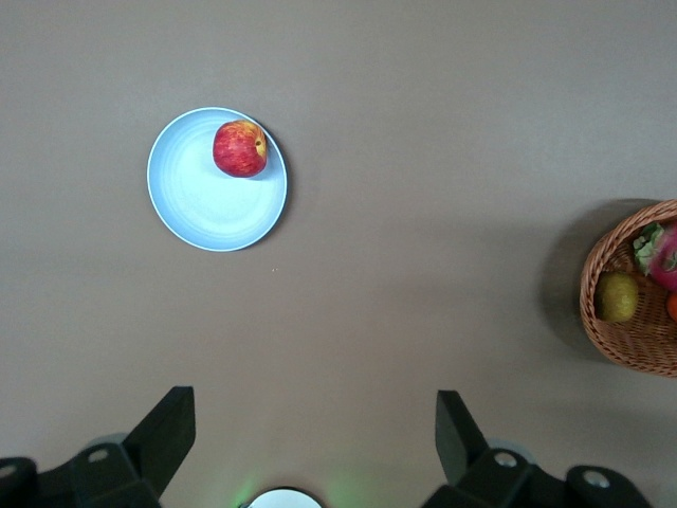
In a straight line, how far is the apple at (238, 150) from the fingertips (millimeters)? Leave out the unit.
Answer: 418
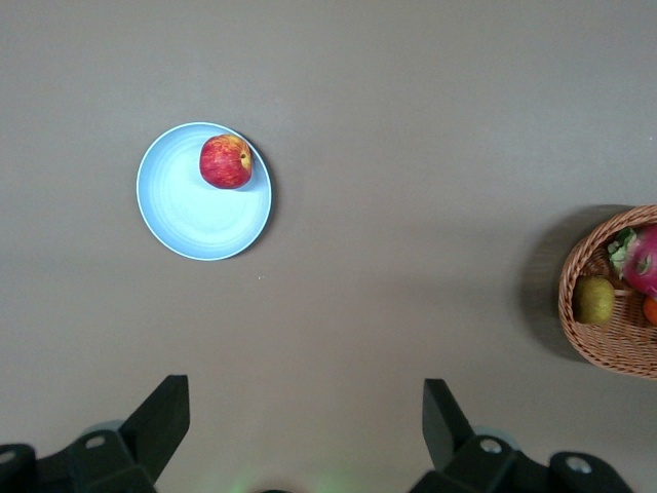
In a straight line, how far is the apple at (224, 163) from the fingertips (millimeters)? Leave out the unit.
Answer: 413
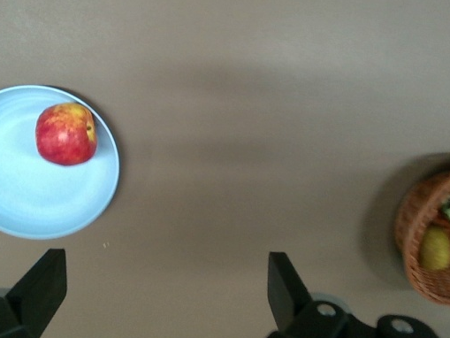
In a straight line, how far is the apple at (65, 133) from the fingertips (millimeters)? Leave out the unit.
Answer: 248
